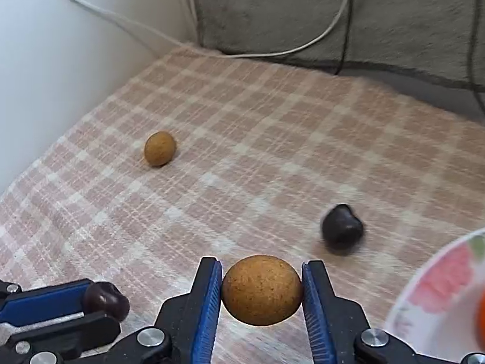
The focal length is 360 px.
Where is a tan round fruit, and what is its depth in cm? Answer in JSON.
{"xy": [263, 290], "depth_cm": 12.1}
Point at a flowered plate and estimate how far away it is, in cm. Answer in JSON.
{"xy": [433, 311], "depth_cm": 15.4}
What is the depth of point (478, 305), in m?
0.156
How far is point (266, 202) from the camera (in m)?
0.254
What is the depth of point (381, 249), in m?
0.211
